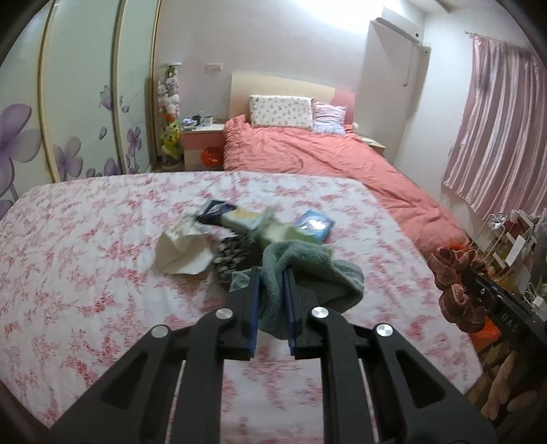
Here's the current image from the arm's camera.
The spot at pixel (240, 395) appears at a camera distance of 15 cm.
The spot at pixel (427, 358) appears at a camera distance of 18 cm.
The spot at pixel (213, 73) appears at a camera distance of 171 cm.
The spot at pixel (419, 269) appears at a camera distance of 31 cm.
